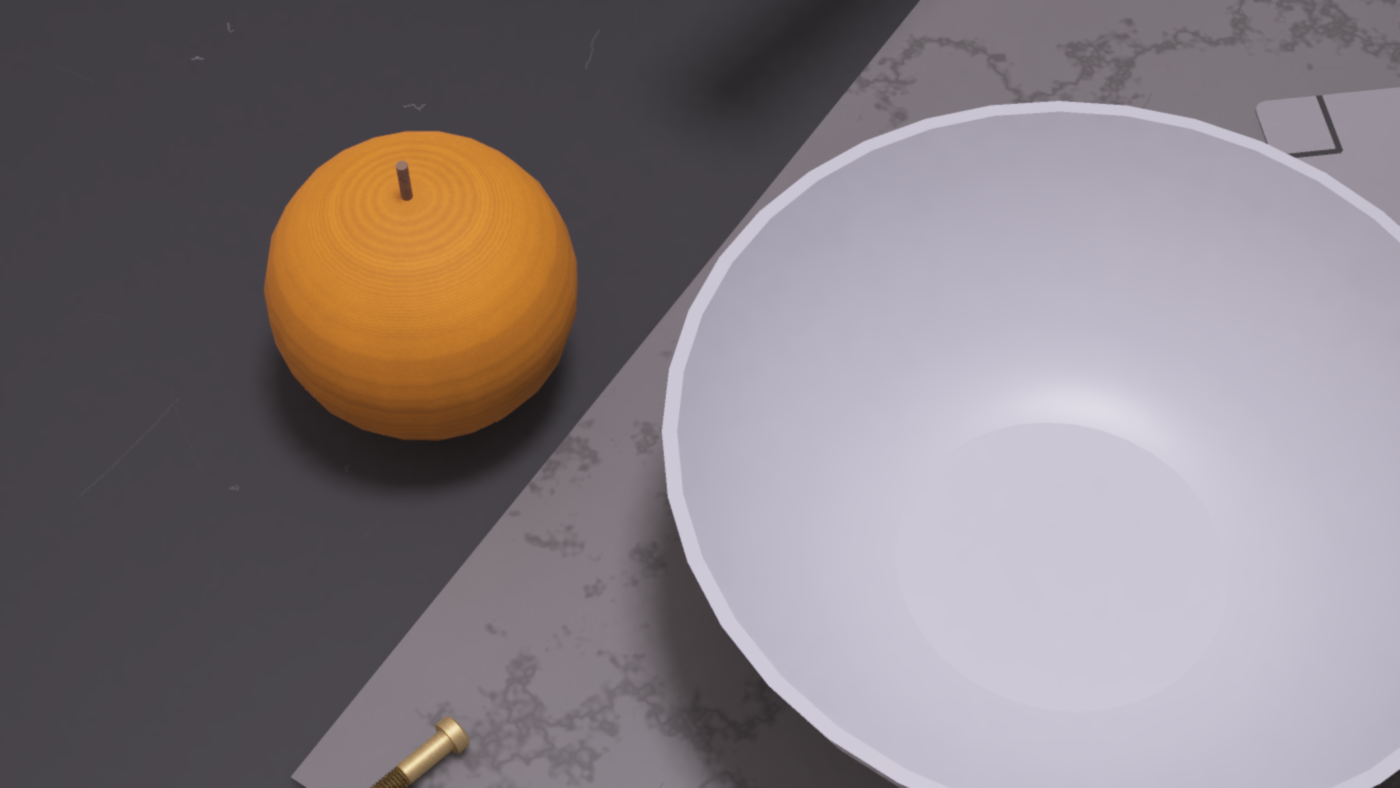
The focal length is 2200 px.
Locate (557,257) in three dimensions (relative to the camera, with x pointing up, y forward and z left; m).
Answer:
(0.029, 0.473, 0.031)

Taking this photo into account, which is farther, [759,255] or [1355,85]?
[1355,85]

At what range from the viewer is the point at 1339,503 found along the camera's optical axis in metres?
0.472

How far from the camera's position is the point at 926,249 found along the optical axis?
493 mm

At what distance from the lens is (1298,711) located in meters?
0.445

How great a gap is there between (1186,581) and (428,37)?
0.240m

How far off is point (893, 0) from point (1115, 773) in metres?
0.228

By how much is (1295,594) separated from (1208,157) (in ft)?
0.317

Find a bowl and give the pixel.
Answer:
(1057, 455)

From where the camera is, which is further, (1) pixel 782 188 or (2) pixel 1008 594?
(1) pixel 782 188

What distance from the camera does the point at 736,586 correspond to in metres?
0.436

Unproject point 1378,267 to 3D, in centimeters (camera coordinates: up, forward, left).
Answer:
(2.7, 46.7, -14.4)

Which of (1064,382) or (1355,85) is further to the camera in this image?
(1355,85)

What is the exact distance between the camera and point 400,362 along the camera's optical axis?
0.458m

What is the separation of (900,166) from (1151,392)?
0.079m

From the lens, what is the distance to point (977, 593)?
47.4 cm

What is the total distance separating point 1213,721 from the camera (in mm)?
454

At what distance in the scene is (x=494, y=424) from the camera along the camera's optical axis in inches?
19.87
